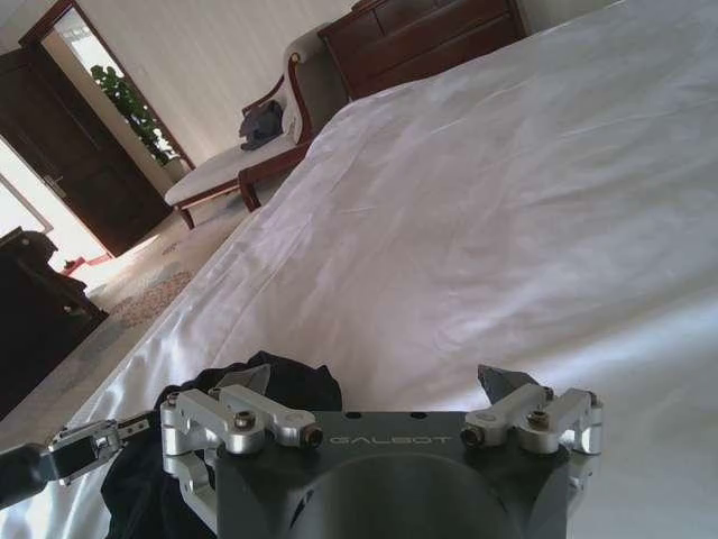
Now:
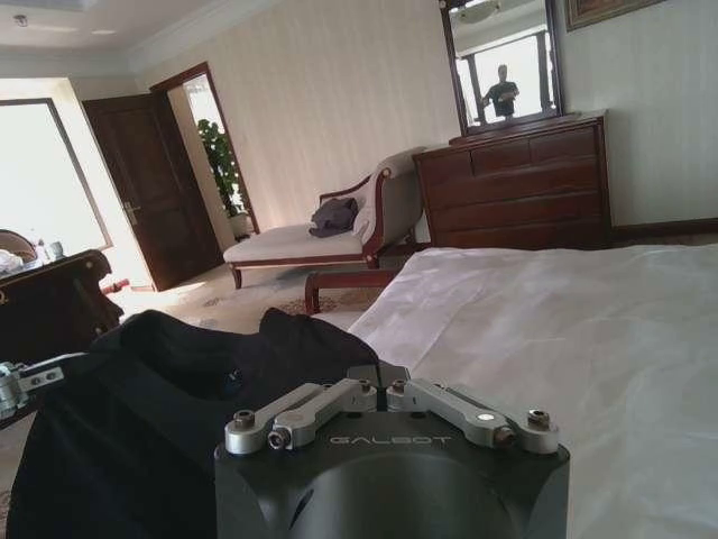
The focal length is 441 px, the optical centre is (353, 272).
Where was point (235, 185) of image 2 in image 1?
[156, 131]
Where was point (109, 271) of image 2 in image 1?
[54, 248]
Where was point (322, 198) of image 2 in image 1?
[245, 111]
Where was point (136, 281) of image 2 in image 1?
[90, 255]
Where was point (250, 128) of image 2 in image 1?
[146, 58]
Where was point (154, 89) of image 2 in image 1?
[24, 42]
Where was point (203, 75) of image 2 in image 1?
[72, 10]
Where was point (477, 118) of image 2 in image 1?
out of view
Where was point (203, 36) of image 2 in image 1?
out of view
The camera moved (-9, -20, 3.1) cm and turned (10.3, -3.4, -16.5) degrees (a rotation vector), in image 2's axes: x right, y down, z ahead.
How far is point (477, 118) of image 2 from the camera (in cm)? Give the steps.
In image 1: out of view, so can't triangulate
Depth by eye: about 316.0 cm
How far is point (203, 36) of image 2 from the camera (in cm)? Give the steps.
In image 1: out of view, so can't triangulate
Depth by eye: about 413.2 cm
